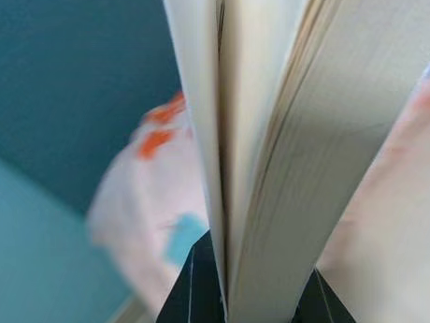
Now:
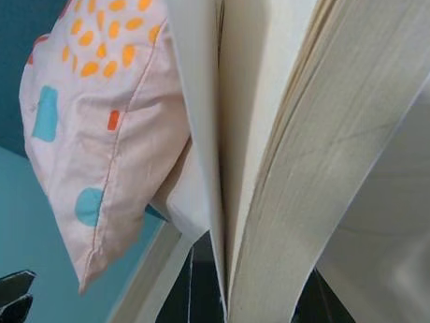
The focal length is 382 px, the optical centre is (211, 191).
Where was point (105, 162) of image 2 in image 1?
hidden
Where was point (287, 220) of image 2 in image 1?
moved
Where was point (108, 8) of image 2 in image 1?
hidden
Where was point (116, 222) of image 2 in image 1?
out of view
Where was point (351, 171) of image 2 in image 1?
moved
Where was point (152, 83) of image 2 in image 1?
hidden
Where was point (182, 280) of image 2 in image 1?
on the gripper
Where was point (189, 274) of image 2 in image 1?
on the gripper
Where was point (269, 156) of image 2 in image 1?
moved
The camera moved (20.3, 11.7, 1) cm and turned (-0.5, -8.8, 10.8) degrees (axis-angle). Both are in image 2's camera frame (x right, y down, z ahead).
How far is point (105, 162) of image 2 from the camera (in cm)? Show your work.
Match in image 1: hidden, so can't triangulate
Depth ≈ 31.5 cm
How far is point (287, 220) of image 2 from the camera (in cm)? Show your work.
Match in image 1: it moved, so can't triangulate
Depth ≈ 6.1 cm
